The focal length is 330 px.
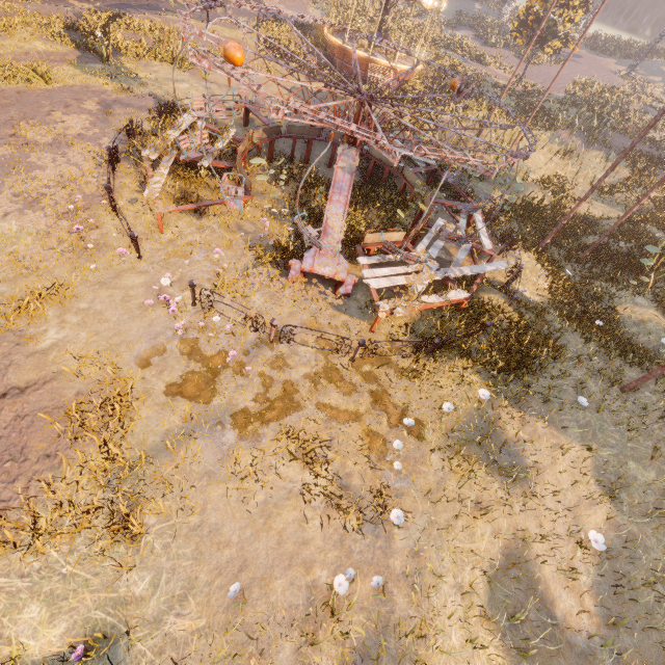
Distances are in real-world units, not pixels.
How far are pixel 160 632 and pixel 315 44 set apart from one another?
3319cm

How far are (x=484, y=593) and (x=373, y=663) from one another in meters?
2.16

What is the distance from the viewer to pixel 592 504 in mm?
6918

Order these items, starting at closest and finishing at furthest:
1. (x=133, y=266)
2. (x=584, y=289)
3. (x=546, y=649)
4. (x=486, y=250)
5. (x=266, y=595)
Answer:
(x=266, y=595)
(x=546, y=649)
(x=133, y=266)
(x=486, y=250)
(x=584, y=289)

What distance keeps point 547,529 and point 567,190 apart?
70.3ft

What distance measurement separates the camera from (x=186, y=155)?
30.4 ft

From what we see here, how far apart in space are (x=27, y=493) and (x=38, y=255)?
5144mm

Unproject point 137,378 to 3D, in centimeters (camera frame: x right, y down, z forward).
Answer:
(-366, 87, 625)

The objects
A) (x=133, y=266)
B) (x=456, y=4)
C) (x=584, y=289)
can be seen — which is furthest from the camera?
(x=456, y=4)

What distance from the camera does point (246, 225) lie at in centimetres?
1008

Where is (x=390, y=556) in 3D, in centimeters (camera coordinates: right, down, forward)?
(99, 384, 570)

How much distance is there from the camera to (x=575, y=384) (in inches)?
338

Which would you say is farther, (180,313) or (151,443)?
(180,313)

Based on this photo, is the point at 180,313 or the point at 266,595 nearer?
the point at 266,595

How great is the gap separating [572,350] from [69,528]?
1172 cm

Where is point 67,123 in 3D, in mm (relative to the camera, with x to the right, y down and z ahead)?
(-8671, -6838, 10859)

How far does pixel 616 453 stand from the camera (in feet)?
25.0

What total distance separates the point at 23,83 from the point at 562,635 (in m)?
21.9

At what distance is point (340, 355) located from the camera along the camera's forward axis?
777 cm

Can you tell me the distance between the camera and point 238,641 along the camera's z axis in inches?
174

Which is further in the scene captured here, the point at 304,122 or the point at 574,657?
the point at 304,122

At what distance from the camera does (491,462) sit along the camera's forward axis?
23.0ft

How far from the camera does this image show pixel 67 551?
16.0ft
